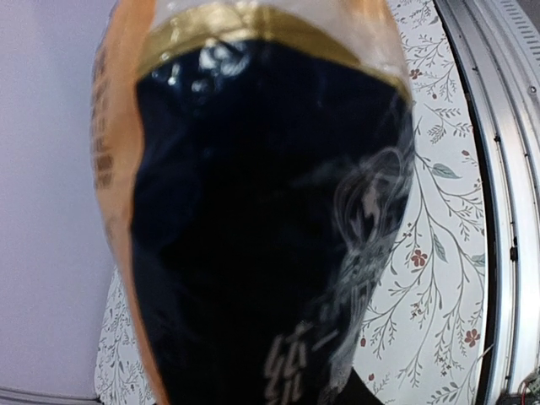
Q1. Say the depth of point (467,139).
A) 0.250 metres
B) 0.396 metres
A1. A) 0.250 metres

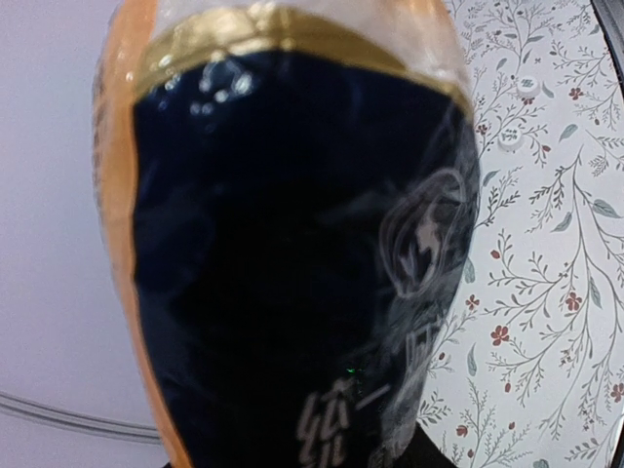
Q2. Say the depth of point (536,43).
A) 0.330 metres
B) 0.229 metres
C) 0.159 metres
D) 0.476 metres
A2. A) 0.330 metres

